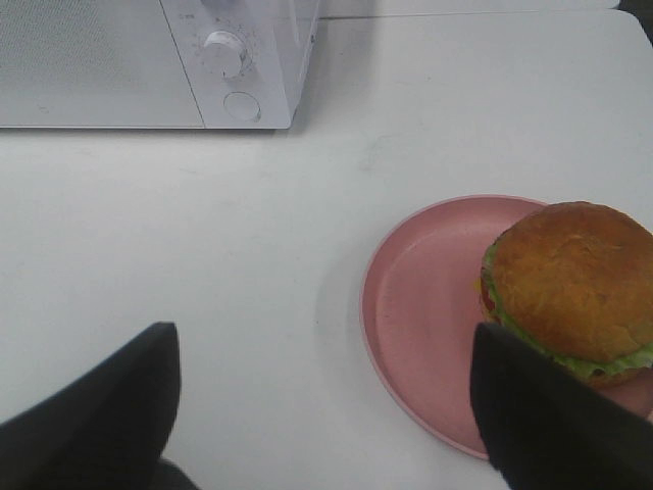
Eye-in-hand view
What advance is still needed to bring the fingertips level with the burger at (570,285)? Give it in centimetres. Digits only. Answer: 14.7
gripper to the burger at (570,285): go left or go right? Answer: right
State the lateral offset of the pink plate at (413,307) with respect to the gripper tips. Give it in centimetres. Answer: right 7.3
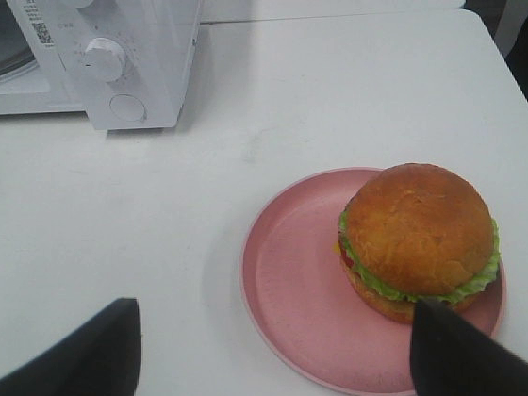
What advance is still needed to bring the fingertips level with the pink plate at (296,284)? Give it in centimetres. Digits only. Answer: 25.0
gripper to the pink plate at (296,284): go left or go right? Answer: right
State the lateral offset of the burger at (419,240) with respect to the gripper tips. Give it in centimetres. Answer: right 9.8
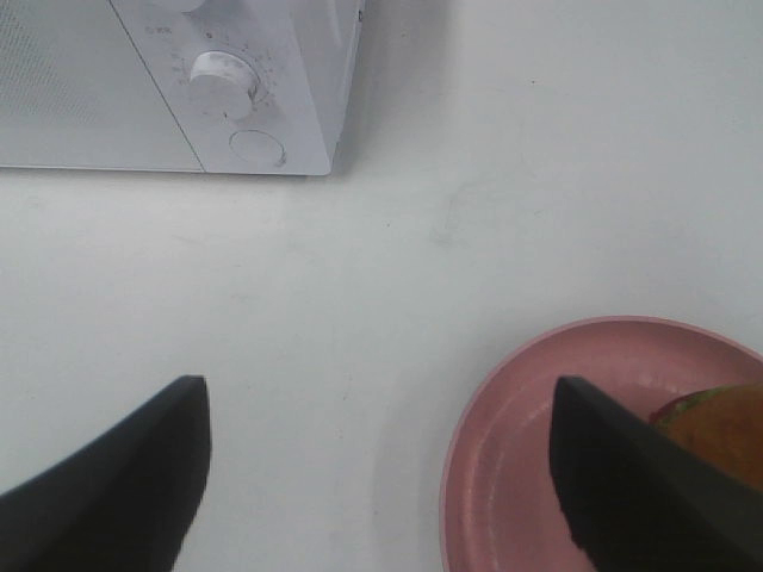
What advance is still needed to bring the fingertips level with the burger at (723,421)? Give it in centimetres. Digits only. Answer: 9.9
gripper to the burger at (723,421): go left or go right? Answer: right
